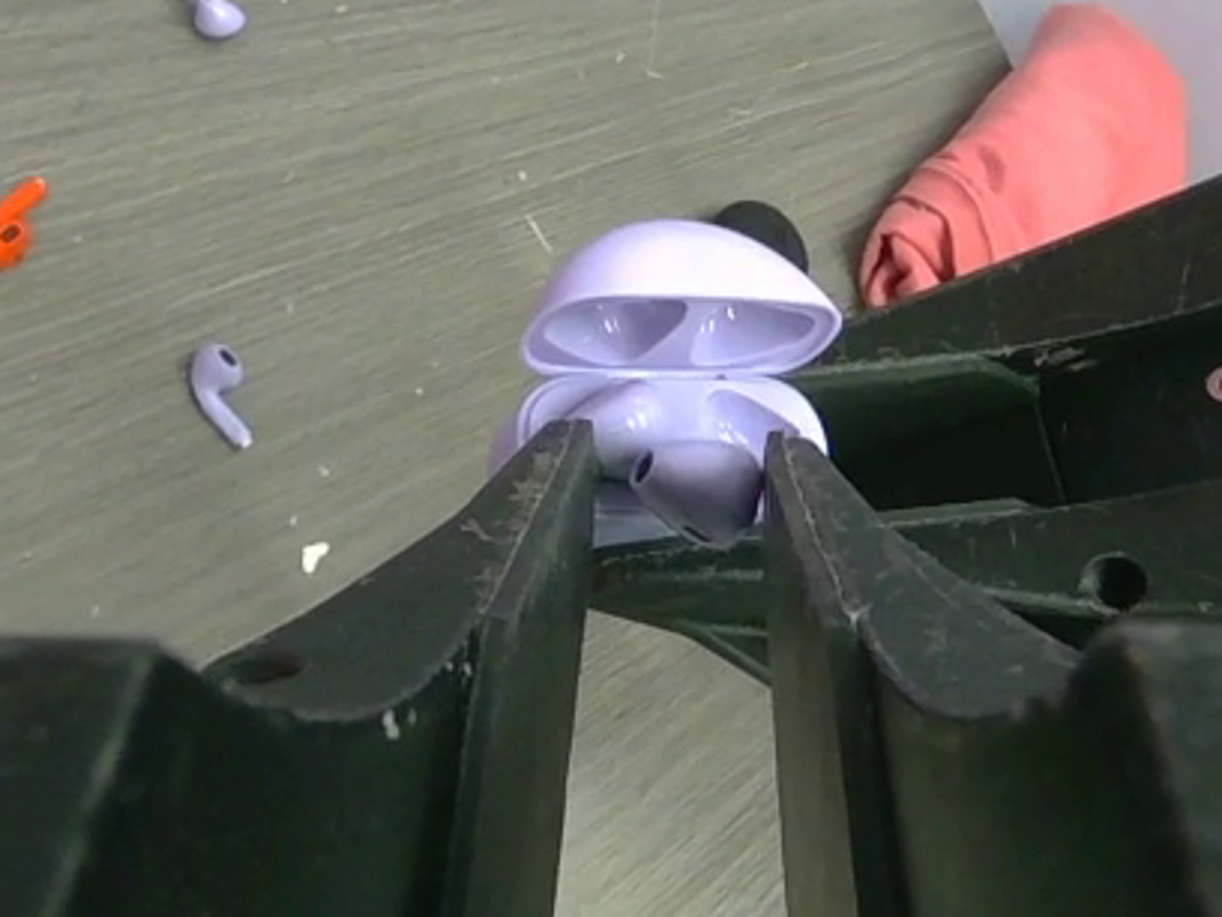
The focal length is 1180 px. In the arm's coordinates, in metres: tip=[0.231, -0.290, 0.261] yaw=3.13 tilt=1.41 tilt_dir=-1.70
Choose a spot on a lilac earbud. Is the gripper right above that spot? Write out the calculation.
Lilac earbud: pixel (702, 486)
Going straight down, the gripper lands at: (167, 711)
Offset right in the image ~ 0.008 m
Offset up in the image ~ -0.002 m
Image right, in the arm's axes = (cos(yaw), sin(yaw)) = (cos(3.13), sin(3.13)) = (-1.000, 0.012)
Image up, in the arm's axes = (-sin(yaw), cos(yaw)) = (-0.012, -1.000)
Move = offset right * image right + offset up * image up = 0.008 * (-1.000, 0.012) + (-0.002) * (-0.012, -1.000) = (-0.008, 0.002) m
Goal = tip + move = (0.231, -0.290) + (-0.008, 0.002) = (0.223, -0.288) m
Distance to move = sqrt((-0.008)**2 + 0.002**2) = 0.008 m
Lined up (within 0.02 m)? 0.008 < 0.02, so yes
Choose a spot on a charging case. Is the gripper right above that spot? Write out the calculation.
Charging case: pixel (681, 307)
Going straight down, the gripper lands at: (167, 711)
Offset right in the image ~ 0.001 m
Offset up in the image ~ 0.021 m
Image right, in the arm's axes = (cos(yaw), sin(yaw)) = (cos(3.13), sin(3.13)) = (-1.000, 0.012)
Image up, in the arm's axes = (-sin(yaw), cos(yaw)) = (-0.012, -1.000)
Move = offset right * image right + offset up * image up = 0.001 * (-1.000, 0.012) + 0.021 * (-0.012, -1.000) = (-0.001, -0.021) m
Goal = tip + move = (0.231, -0.290) + (-0.001, -0.021) = (0.230, -0.311) m
Distance to move = sqrt((-0.001)**2 + (-0.021)**2) = 0.021 m
Lined up (within 0.02 m)? 0.021 >= 0.02, so no
